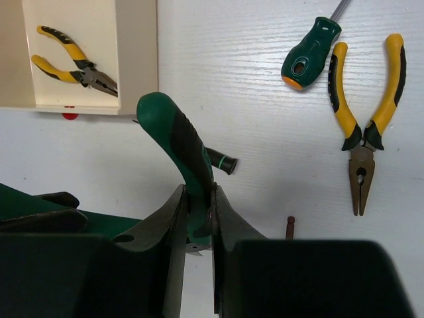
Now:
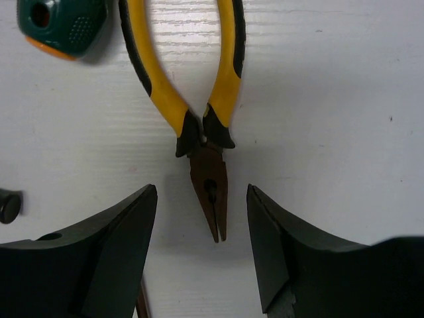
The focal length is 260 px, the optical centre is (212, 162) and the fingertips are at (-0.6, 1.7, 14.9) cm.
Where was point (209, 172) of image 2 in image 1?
[363, 163]
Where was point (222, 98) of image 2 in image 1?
[383, 117]
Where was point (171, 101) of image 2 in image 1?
[348, 116]
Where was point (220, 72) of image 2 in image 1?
[383, 102]
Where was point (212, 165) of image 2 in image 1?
[365, 158]
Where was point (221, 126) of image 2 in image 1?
[378, 135]
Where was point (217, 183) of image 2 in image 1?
[367, 171]
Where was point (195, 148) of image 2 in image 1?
[356, 146]
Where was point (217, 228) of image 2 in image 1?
[358, 204]
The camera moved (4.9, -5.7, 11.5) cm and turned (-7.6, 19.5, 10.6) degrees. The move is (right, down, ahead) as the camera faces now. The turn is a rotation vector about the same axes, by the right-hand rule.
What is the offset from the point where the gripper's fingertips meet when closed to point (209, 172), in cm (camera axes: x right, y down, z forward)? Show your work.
Match in image 1: (363, 163)
Lens distortion: small
With the camera's turn undone = (363, 163) rotated by (7.6, -19.5, -10.6) degrees = (257, 113)
Shift in y = 113 - 172 = -59 px
Pixels from centre = 113 - 162 = -49 px
Depth = (focal length · move down - pixels from centre · move ahead) / shift = (260 · (-5.7) - (-49) · 11.5) / (-59) = (-1482 - (-563.5)) / (-59) = -918.5 / (-59) = 15.6 cm
Right of the camera = (x - centre x) · depth / focal length = (209 - 212) · 15.6 / 260 = -0.2 cm
Down from the camera = (y - centre y) · depth / focal length = (172 - 162) · 15.6 / 260 = 0.6 cm
From the fingertips = (right, down, depth) - fingertips = (-0.2, 0.6, 15.6) - (-0.6, 1.7, 14.9) = (0.4, -1.1, 0.7) cm
Between the fingers? maybe
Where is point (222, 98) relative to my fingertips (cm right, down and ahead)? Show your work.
Match in image 1: (383, 117)
Lens distortion: small
With the camera's turn undone = (383, 117) rotated by (7.6, -19.5, -10.6) degrees = (268, 69)
Shift in x = 268 - 222 = 46 px
Pixels from centre = 268 - 212 = 56 px
Depth = (focal length · move right - pixels from centre · move ahead) / shift = (260 · 4.9 - 56 · 11.5) / 46 = (1274 - 644) / 46 = 630 / 46 = 13.7 cm
Right of the camera = (x - centre x) · depth / focal length = (222 - 212) · 13.7 / 260 = 0.5 cm
Down from the camera = (y - centre y) · depth / focal length = (98 - 162) · 13.7 / 260 = -3.4 cm
From the fingertips = (right, down, depth) - fingertips = (0.5, -3.4, 13.7) - (-0.6, 1.7, 14.9) = (1.1, -5.1, -1.2) cm
Between the fingers? no
